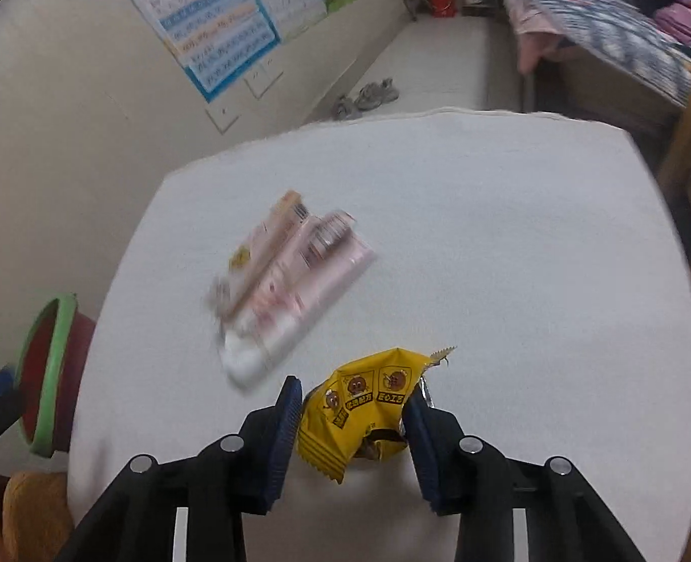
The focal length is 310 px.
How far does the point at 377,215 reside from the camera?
193mm

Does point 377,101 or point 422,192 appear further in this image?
point 377,101

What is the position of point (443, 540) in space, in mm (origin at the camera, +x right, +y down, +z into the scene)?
(43, 112, 96)

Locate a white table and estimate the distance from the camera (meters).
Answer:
[500,251], 0.155 meters

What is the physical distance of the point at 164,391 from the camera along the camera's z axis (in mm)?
184

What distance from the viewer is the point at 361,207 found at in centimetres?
20.1

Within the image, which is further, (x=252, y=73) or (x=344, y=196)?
(x=252, y=73)

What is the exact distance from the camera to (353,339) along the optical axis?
15.9 centimetres

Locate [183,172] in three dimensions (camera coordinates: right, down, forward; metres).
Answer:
(-0.197, -0.136, 0.327)

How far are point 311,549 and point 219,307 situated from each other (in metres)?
0.141

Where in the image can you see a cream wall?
(47,120)

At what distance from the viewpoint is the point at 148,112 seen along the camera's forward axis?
0.519 m

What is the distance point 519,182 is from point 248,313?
0.186m

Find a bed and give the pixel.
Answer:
[601,35]

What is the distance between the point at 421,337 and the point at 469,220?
0.077m

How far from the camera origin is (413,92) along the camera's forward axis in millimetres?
1057

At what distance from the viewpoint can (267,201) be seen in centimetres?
23.6

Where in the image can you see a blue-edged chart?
(228, 24)

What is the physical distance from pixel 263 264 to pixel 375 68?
4.997 feet

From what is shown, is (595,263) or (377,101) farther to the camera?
(377,101)

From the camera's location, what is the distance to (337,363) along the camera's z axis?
155mm
